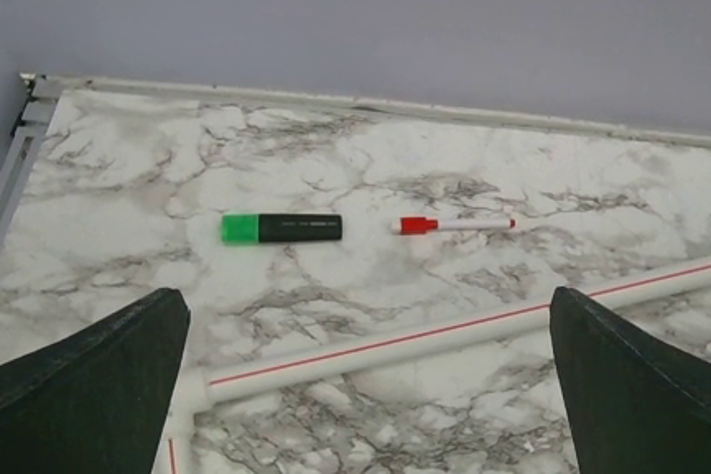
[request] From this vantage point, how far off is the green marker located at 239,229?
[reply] Around 56cm.
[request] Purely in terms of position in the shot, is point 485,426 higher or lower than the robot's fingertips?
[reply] In the shot, point 485,426 appears lower than the robot's fingertips.
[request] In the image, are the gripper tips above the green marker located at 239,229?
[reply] No.
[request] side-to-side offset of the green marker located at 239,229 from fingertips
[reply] Roughly 13cm left.
